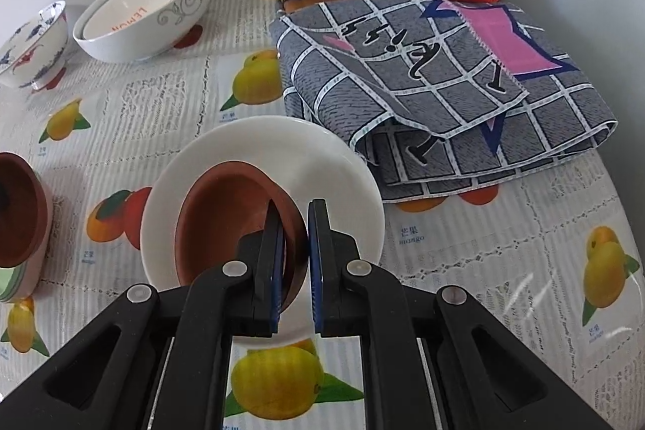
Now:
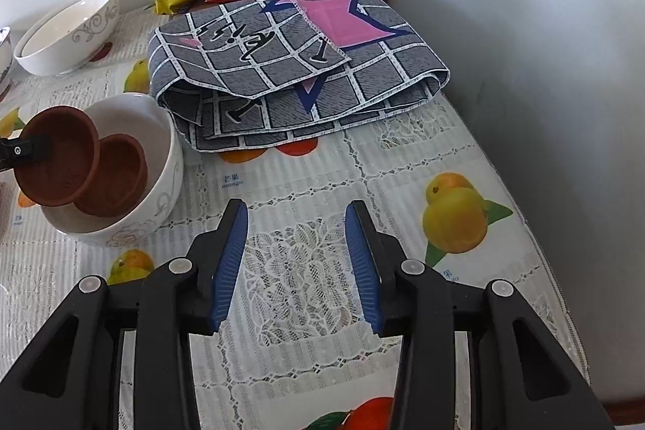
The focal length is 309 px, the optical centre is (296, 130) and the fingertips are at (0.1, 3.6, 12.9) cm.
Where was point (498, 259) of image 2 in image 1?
[626, 311]
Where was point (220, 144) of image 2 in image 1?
[402, 192]
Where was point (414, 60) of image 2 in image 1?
[590, 106]
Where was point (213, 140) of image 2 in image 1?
[395, 187]
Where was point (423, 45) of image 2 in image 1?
[591, 87]
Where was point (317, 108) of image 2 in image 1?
[502, 150]
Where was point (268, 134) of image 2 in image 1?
[454, 180]
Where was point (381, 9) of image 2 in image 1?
[539, 32]
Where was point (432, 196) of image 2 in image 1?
[591, 251]
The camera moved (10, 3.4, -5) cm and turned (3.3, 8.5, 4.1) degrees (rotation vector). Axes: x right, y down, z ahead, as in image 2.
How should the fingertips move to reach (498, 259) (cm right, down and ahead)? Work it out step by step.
In image 1: (626, 311)
Lens distortion: too large to triangulate
Estimated depth ≈ 16.9 cm
Right of the camera ≈ 14.1 cm
Down from the camera ≈ 9.0 cm
Offset = (right, down, depth) - fingertips = (14.1, 9.0, 16.9) - (0.1, 3.6, 12.9) = (14.0, 5.4, 4.0) cm
Between the fingers? no
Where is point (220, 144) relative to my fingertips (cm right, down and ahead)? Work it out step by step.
In image 1: (402, 192)
Lens distortion: small
Without the rotation = (402, 192) rotated by (-3.3, -8.5, -4.1) degrees = (359, 202)
Parallax in x = 359 - 220 = 139 px
Pixels from centre = 359 - 296 = 63 px
Depth = (focal length · move right - pixels from centre · move ahead) / parallax = (309 · 10 - 63 · (-5)) / 139 = (3090 - (-315)) / 139 = 3405 / 139 = 24.5 cm
Right of the camera = (x - centre x) · depth / focal length = (220 - 296) · 24.5 / 309 = -6.0 cm
Down from the camera = (y - centre y) · depth / focal length = (144 - 130) · 24.5 / 309 = 1.1 cm
Offset = (right, down, depth) - fingertips = (-6.0, 1.1, 24.5) - (0.1, 3.6, 12.9) = (-6.1, -2.5, 11.6) cm
Between the fingers? no
